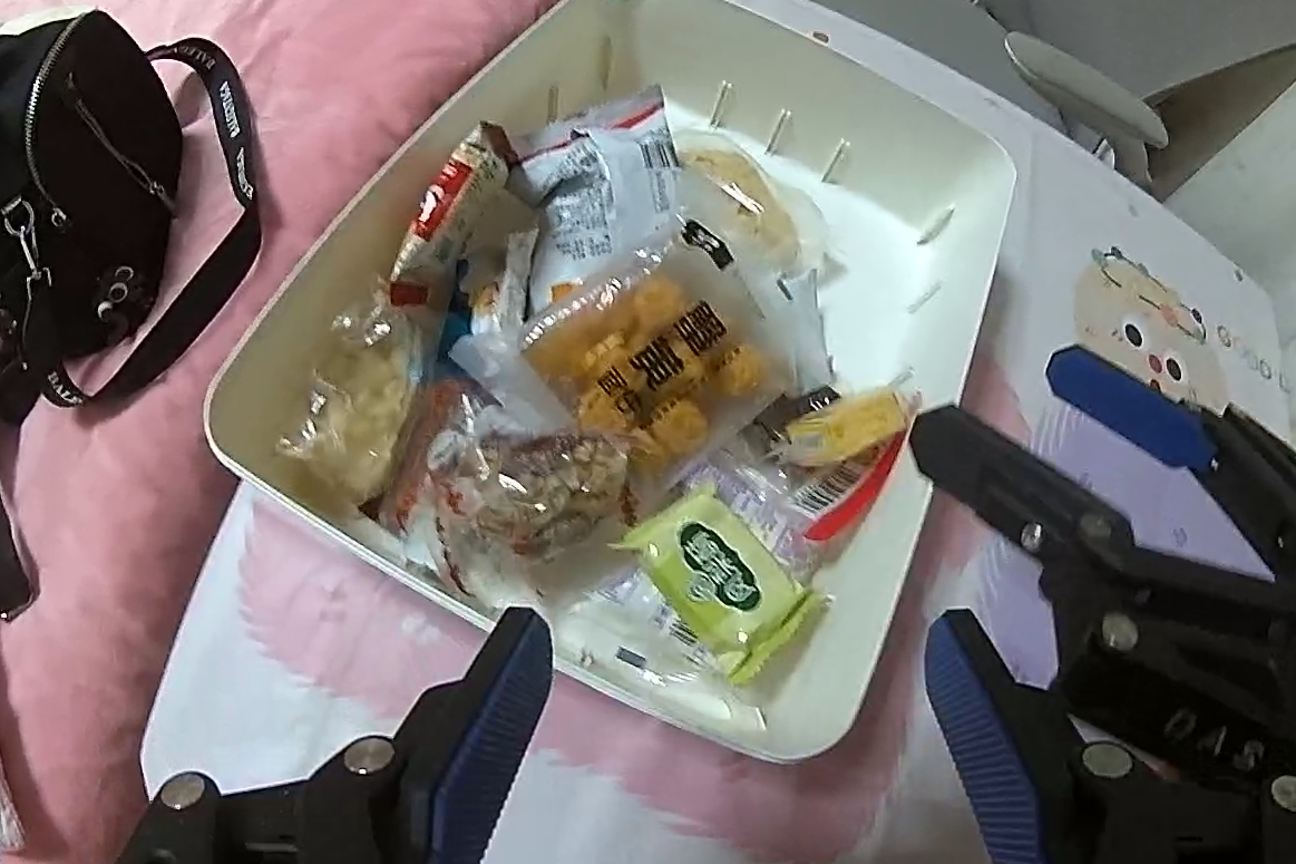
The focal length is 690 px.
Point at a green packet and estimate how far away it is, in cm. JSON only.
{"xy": [700, 554], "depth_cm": 24.2}
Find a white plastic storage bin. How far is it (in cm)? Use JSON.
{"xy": [910, 192], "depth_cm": 37.1}
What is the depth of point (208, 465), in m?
0.39
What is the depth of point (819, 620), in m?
0.27
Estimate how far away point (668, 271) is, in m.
0.26
